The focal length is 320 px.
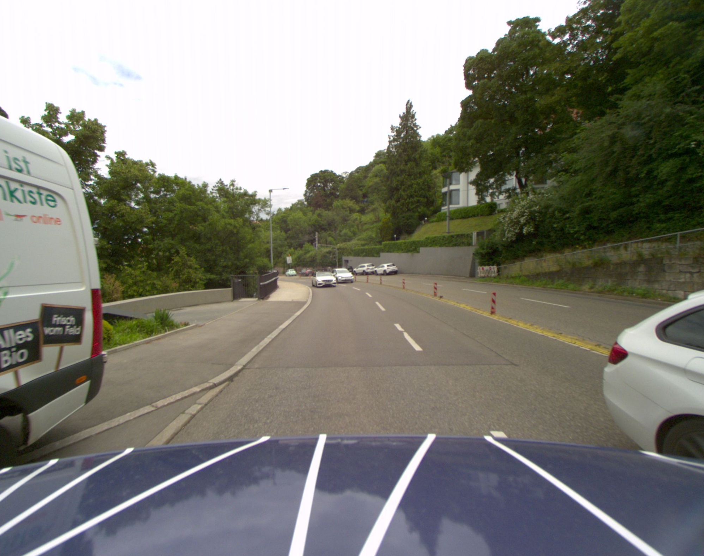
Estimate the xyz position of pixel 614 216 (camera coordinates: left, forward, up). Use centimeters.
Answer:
(-1223, 1638, 290)

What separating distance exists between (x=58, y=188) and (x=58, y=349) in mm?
1266

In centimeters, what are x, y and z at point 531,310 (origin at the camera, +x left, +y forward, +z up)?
(-631, 1217, -114)

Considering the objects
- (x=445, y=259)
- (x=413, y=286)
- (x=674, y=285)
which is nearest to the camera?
(x=674, y=285)

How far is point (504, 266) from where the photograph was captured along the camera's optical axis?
87.3ft

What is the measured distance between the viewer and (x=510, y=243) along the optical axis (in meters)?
25.1

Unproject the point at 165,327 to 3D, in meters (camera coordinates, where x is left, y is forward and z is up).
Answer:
(4.68, 7.64, -1.22)

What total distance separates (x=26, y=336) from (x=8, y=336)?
12 cm

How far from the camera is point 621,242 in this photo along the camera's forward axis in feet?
54.0

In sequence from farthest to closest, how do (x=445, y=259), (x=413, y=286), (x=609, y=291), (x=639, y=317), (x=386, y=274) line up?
(x=386, y=274) > (x=445, y=259) > (x=413, y=286) > (x=609, y=291) > (x=639, y=317)

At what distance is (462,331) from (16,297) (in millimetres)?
8419

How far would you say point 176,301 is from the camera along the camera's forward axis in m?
14.0

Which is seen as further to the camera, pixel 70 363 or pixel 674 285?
pixel 674 285

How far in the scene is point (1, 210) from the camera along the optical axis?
6.22 ft

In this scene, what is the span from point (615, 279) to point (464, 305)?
21.6ft

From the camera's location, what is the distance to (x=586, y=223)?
18098 millimetres

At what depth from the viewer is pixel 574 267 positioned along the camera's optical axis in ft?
57.3

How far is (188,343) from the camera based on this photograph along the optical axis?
284 inches

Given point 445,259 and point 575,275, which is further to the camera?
point 445,259

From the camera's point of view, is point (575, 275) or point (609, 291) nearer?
point (609, 291)

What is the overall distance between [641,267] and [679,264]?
152 centimetres

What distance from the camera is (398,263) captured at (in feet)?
151

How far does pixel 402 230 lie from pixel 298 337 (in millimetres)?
50909
